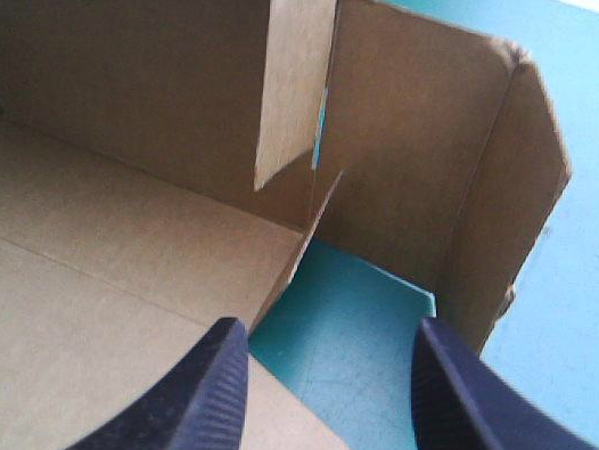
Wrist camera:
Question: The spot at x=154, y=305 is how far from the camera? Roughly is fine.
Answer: 38 centimetres

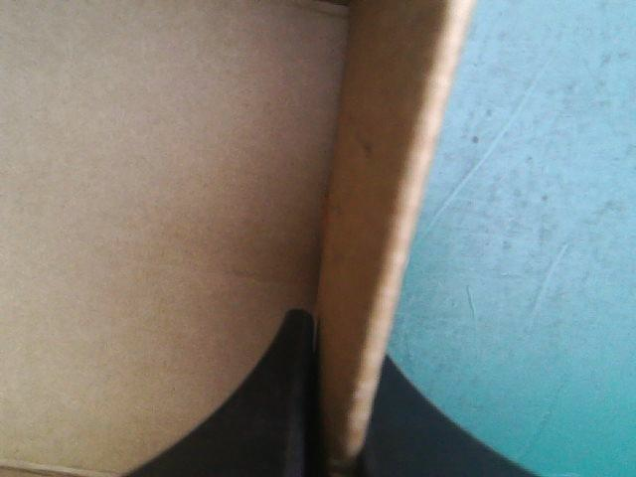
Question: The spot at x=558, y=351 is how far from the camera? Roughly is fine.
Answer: 17 centimetres

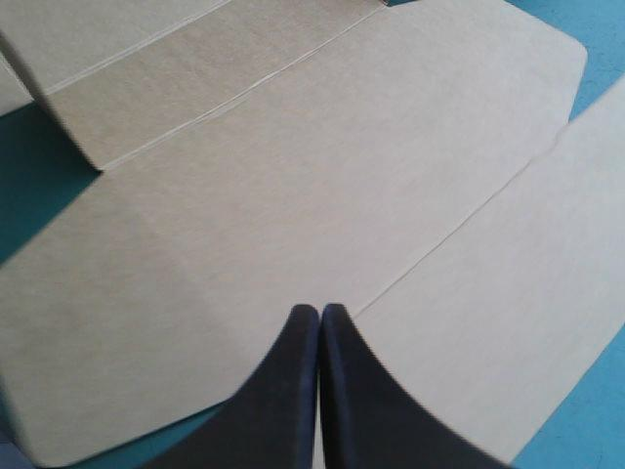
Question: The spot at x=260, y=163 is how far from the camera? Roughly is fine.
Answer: 33 centimetres

